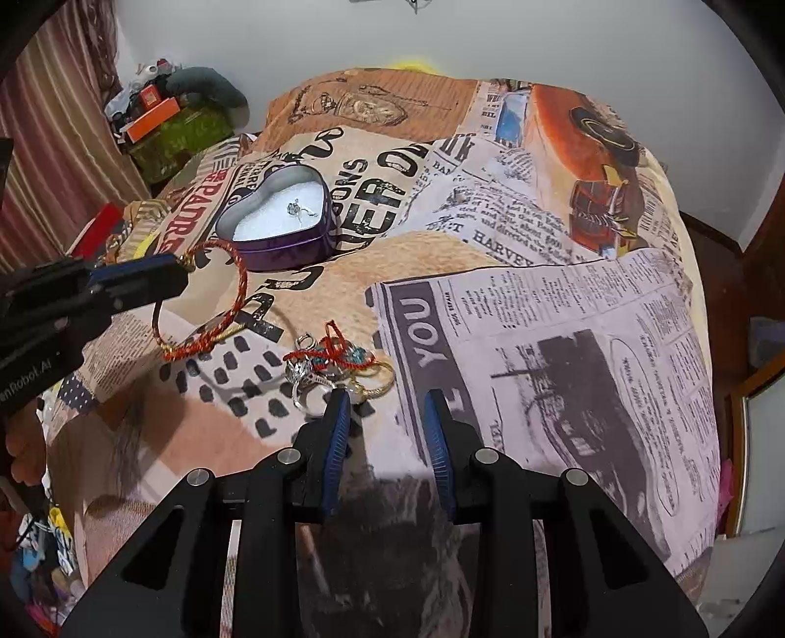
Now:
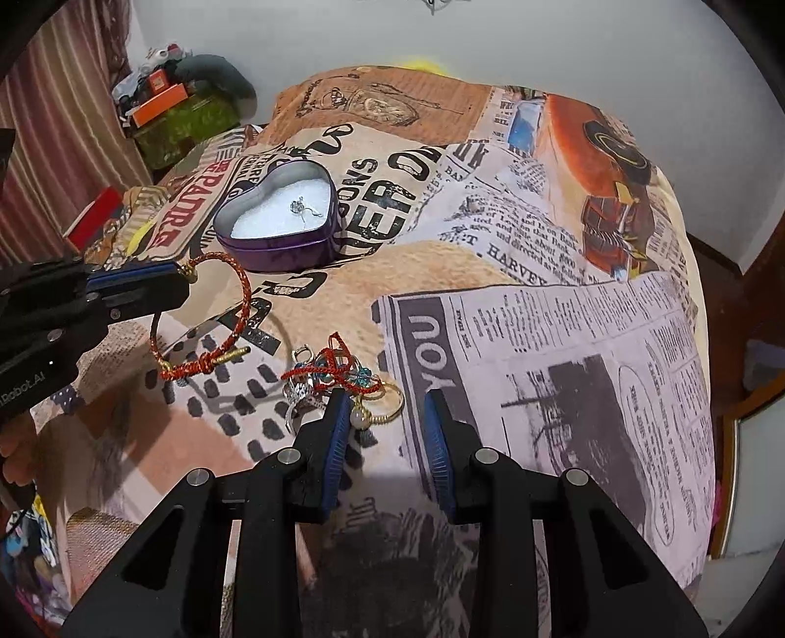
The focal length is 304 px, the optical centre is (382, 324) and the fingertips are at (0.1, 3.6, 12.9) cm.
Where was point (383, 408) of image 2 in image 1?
[379, 381]
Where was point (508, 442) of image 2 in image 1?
[499, 411]
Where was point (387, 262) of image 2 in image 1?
[378, 252]
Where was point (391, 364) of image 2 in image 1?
[385, 343]
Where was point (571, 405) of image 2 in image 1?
[563, 377]
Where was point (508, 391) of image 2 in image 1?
[498, 363]
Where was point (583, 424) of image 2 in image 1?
[576, 395]
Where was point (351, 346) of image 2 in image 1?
[347, 329]
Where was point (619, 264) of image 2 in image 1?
[607, 243]
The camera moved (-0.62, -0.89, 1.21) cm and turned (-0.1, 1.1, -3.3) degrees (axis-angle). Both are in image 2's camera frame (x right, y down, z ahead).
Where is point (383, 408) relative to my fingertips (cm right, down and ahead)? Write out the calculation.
Match in image 1: (379, 381)
Lens distortion: small
Corrected for the turn = (379, 381) rotated by (0.1, -1.1, 3.3) degrees = (370, 380)
Disparity in y = 380 - 408 = -28 px
Pixels from centre = 380 - 324 = 56 px
Depth = (focal length * move down - pixels from centre * move ahead) / disparity = (304 * (-0.89) - 56 * 1.21) / (-28) = (-270.56 - 67.76) / (-28) = -338.32 / (-28) = 12.1 cm
Right of the camera = (x - centre x) * depth / focal length = (383 - 382) * 12.1 / 304 = 0.0 cm
Down from the camera = (y - centre y) * depth / focal length = (408 - 324) * 12.1 / 304 = 3.3 cm
From the fingertips = (right, down, depth) - fingertips = (0.0, 3.3, 12.1) - (0.1, 3.6, 12.9) = (-0.1, -0.3, -0.8) cm
Would closing now pinch that exact spot? yes
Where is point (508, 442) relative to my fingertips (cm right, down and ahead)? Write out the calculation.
Match in image 1: (499, 411)
Lens distortion: too large to triangulate
Depth ~ 11.7 cm
Right of the camera ~ 5.5 cm
Down from the camera ~ 5.1 cm
From the fingertips = (right, down, depth) - fingertips = (5.5, 5.1, 11.7) - (0.1, 3.6, 12.9) = (5.4, 1.5, -1.2) cm
Would closing now pinch that exact spot? no
